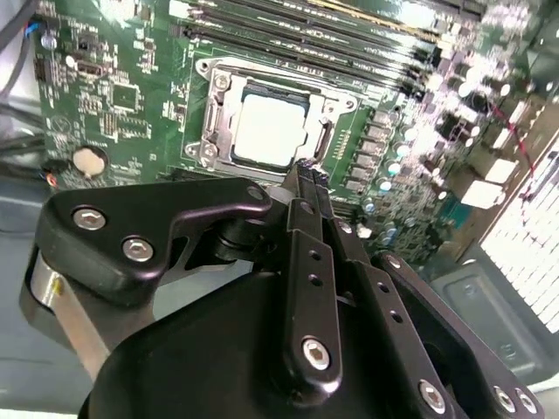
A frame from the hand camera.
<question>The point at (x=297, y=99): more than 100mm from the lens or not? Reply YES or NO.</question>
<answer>YES</answer>
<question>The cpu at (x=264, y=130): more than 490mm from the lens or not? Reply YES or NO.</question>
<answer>NO</answer>
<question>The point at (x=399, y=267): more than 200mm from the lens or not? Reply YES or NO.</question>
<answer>NO</answer>
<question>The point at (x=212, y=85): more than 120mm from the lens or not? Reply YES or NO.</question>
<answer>YES</answer>
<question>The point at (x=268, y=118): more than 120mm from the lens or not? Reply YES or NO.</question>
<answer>YES</answer>
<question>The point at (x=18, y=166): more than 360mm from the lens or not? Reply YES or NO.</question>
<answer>NO</answer>
